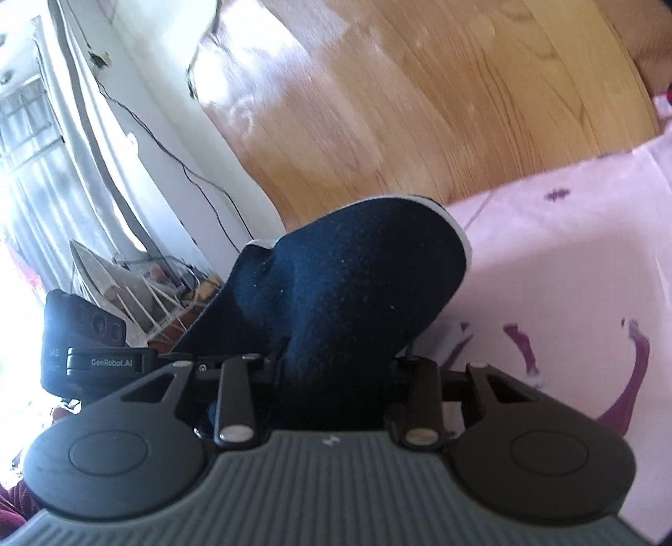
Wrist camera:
For this photo, is the spot at column 503, row 250 or the spot at column 183, row 458 closer to the camera?
Answer: the spot at column 183, row 458
I need to know: is the spot at column 308, row 149 nearer the camera than the spot at column 515, row 269 is?
Answer: no
What's the distance to the spot at column 166, row 254 from the camera position? A rough figure will do.
Answer: 1034 mm
